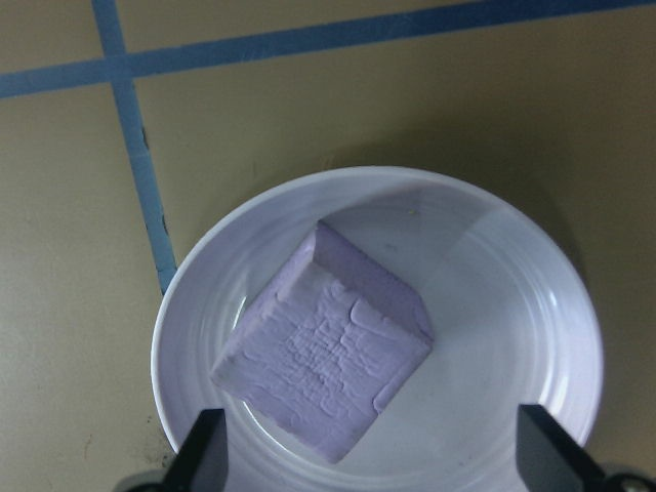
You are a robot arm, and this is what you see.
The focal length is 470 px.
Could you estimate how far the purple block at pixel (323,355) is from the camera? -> 17.7 cm
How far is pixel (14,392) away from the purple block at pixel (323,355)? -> 19.3 cm
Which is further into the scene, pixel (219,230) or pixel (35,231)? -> Pixel (35,231)
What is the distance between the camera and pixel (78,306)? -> 24.1 cm
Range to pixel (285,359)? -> 17.9 cm
